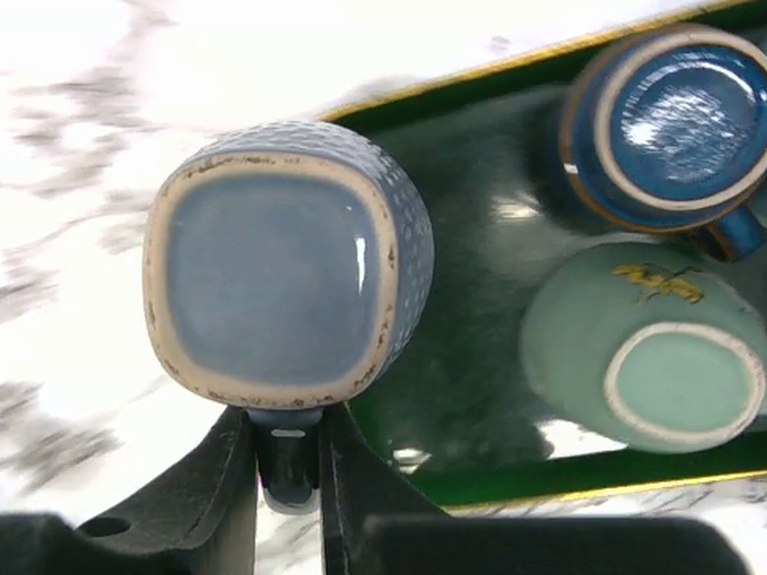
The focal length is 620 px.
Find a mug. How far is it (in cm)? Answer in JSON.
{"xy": [643, 347], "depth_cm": 21.2}
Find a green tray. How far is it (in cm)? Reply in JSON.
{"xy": [454, 415], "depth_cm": 29.3}
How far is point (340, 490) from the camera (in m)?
0.088
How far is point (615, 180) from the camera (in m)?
0.189
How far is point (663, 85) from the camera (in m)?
0.180
